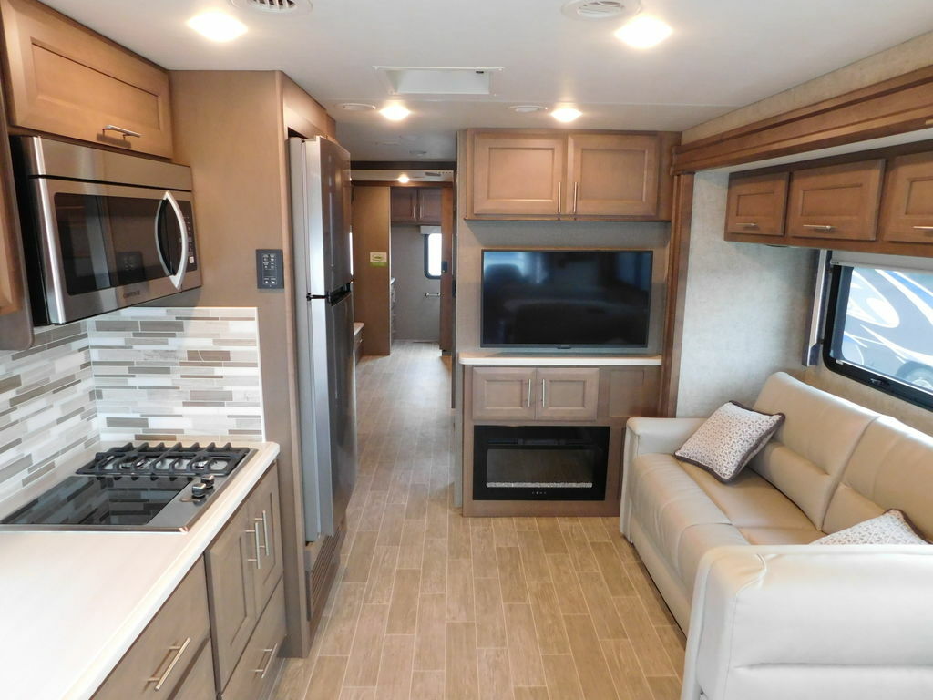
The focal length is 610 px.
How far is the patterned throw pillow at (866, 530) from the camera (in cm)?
201.0
